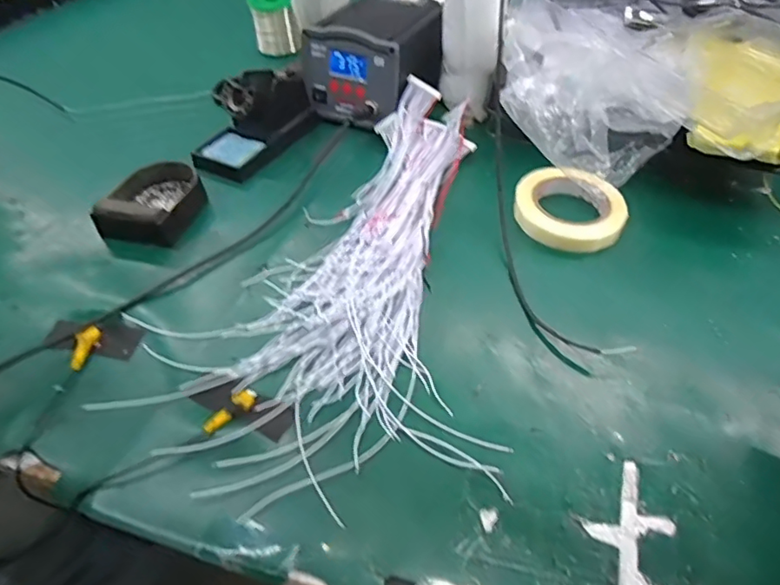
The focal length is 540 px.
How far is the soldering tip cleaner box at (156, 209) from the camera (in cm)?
55.7
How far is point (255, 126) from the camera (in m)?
0.603
